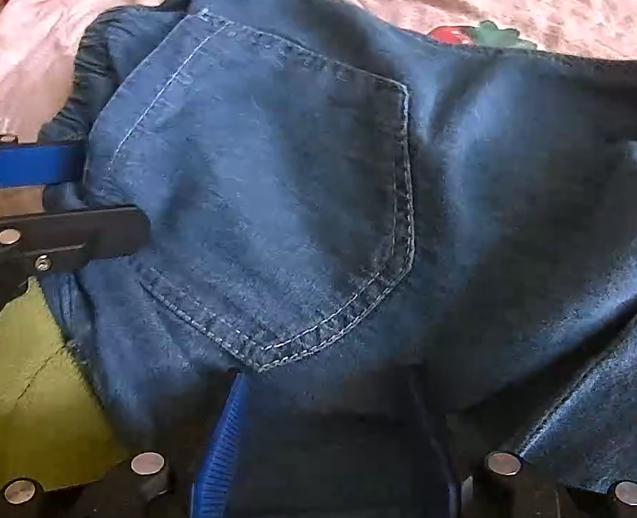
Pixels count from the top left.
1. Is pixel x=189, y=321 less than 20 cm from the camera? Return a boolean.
true
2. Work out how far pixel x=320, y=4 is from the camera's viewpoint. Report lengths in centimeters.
14.8 cm
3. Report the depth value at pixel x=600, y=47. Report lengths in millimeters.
163 mm
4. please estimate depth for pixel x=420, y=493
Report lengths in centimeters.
8.9 cm
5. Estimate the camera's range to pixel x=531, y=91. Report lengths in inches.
5.1 in
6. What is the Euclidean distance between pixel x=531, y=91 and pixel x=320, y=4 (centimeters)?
8.4 cm
